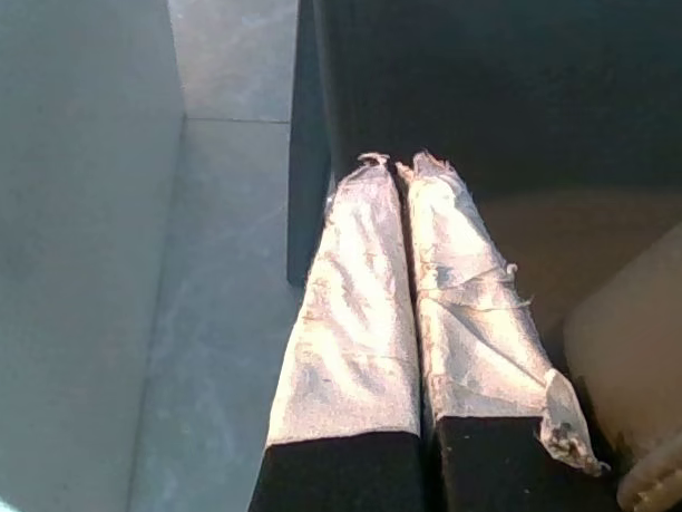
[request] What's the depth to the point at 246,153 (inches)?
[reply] 40.0 inches
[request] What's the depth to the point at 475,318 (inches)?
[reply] 3.6 inches
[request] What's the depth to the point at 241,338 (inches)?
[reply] 34.1 inches
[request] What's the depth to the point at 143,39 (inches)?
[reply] 30.8 inches
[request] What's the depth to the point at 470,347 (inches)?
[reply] 3.4 inches
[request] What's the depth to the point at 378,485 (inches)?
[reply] 2.9 inches
